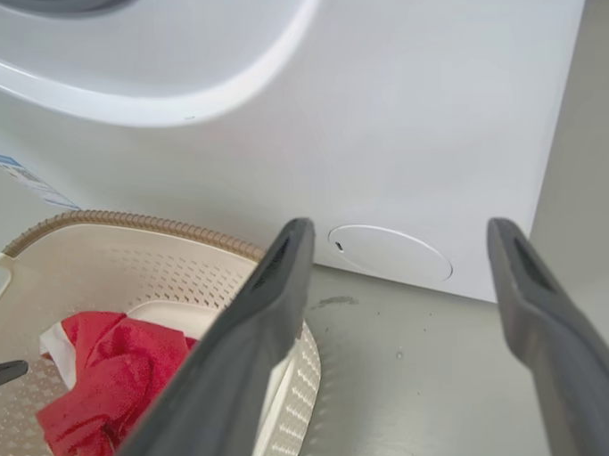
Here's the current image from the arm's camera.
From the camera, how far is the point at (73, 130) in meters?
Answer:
0.408 m
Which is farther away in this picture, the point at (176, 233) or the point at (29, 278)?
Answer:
The point at (29, 278)
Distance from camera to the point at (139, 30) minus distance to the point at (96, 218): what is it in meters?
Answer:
-0.147 m
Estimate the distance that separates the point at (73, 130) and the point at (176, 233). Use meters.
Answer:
0.124 m
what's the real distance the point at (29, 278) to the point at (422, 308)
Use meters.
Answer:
0.381 m
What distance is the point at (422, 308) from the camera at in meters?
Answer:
0.452 m
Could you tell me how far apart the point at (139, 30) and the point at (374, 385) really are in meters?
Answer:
0.356 m
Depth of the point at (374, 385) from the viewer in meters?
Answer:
0.430 m
